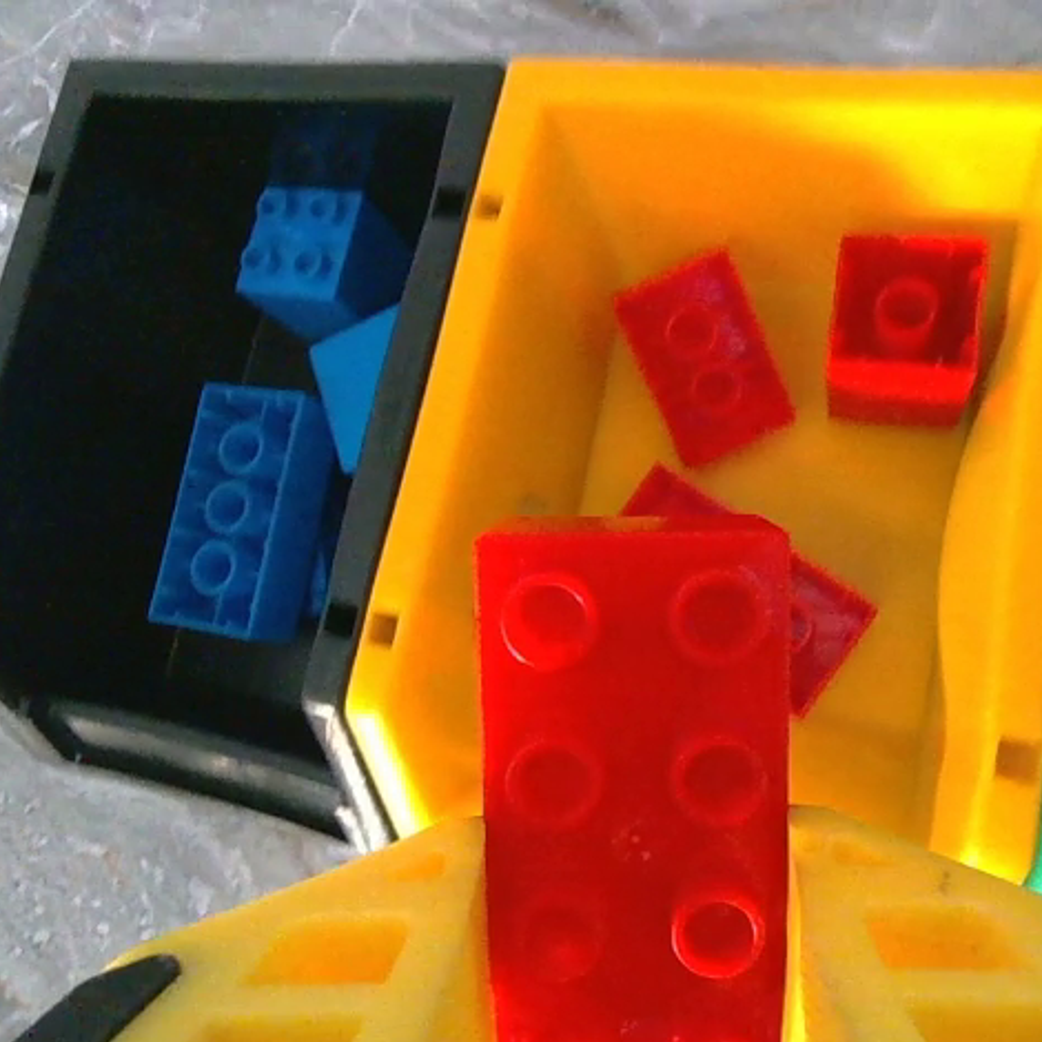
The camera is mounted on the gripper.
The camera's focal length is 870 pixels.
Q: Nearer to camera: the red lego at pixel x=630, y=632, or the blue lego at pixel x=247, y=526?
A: The red lego.
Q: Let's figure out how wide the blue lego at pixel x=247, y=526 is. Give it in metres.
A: About 0.039m.
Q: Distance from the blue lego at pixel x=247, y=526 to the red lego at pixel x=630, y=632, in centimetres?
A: About 17.6cm.
